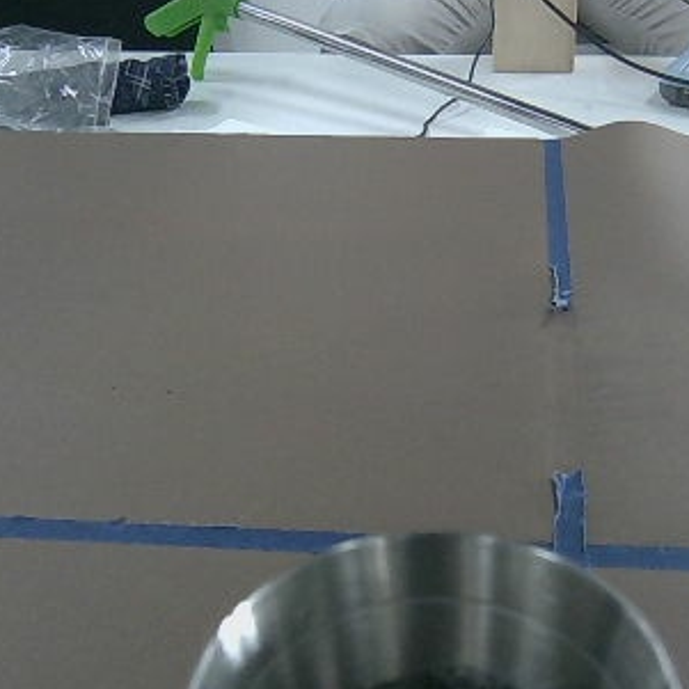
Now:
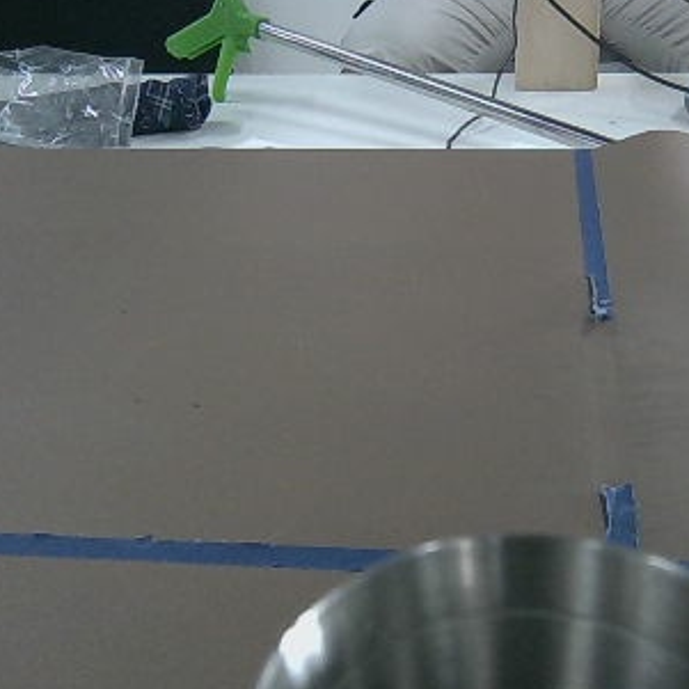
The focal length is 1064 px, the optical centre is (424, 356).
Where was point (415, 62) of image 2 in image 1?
[394, 43]
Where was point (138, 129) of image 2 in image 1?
[116, 108]
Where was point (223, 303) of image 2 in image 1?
[196, 290]
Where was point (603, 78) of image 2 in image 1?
[579, 61]
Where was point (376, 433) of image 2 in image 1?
[341, 421]
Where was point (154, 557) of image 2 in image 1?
[126, 539]
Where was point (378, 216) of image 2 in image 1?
[350, 204]
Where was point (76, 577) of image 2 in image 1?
[52, 558]
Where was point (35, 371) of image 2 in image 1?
[13, 357]
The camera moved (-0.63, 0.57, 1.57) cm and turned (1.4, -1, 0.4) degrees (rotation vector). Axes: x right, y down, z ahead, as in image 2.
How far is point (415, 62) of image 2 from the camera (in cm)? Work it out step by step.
Match in image 1: (394, 43)
Lens distortion: small
Without the rotation = (394, 43) rotated by (-1.4, 1, -0.4) degrees = (411, 71)
Disparity in y = 71 - 62 = 9 px, too small to triangulate
Depth ≈ 138.2 cm
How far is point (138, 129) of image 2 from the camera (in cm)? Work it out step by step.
Match in image 1: (116, 108)
Lens distortion: small
Without the rotation = (116, 108) rotated by (-1.4, 1, -0.4) degrees = (136, 138)
Disparity in y = 138 - 129 = 9 px, too small to triangulate
Depth ≈ 107.8 cm
